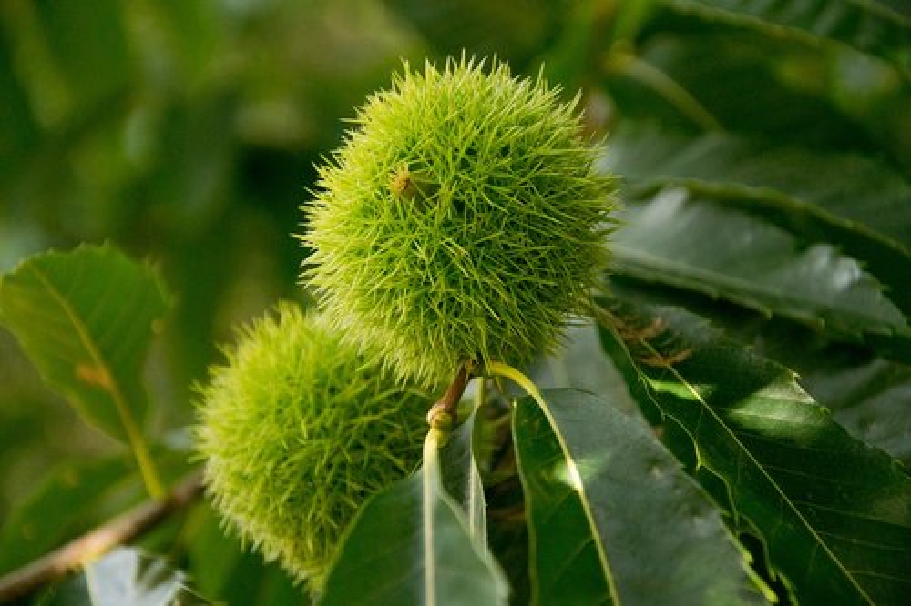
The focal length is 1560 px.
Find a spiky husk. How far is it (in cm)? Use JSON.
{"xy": [460, 222], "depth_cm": 30.0}
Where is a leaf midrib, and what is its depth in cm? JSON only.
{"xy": [758, 468], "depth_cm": 30.2}
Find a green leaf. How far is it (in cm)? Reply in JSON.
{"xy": [414, 548], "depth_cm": 27.7}
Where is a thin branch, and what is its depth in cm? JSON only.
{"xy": [449, 403], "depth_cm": 31.4}
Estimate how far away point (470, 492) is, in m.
0.30
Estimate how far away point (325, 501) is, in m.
0.32
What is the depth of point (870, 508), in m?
0.29
